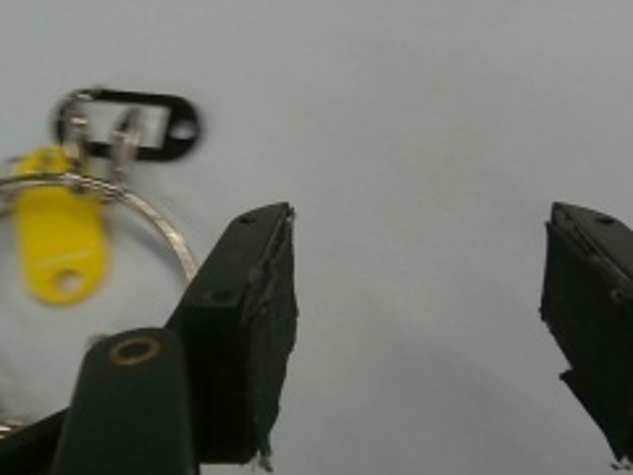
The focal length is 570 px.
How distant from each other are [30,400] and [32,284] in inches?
1.19

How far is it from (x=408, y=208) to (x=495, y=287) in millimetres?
33

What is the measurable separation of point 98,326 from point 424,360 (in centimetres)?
8.8

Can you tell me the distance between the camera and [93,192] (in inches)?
6.31

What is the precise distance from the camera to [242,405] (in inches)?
2.90

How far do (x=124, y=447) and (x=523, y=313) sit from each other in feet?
0.391

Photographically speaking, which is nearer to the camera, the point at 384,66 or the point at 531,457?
the point at 531,457

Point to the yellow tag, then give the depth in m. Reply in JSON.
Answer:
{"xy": [59, 242], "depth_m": 0.167}

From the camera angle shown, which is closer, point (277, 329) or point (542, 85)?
point (277, 329)

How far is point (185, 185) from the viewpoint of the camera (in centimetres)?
17.6

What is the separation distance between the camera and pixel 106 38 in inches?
8.01

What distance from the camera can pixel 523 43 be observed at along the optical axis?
0.185 meters

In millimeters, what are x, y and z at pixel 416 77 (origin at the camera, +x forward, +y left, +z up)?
(184, -33, 53)

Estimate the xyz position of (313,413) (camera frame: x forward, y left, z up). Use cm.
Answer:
(14.6, 0.0, -4.4)

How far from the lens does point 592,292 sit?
8.0 cm

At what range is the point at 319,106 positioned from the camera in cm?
18.3

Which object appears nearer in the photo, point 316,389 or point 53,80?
point 316,389

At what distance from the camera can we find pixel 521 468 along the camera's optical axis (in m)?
0.135
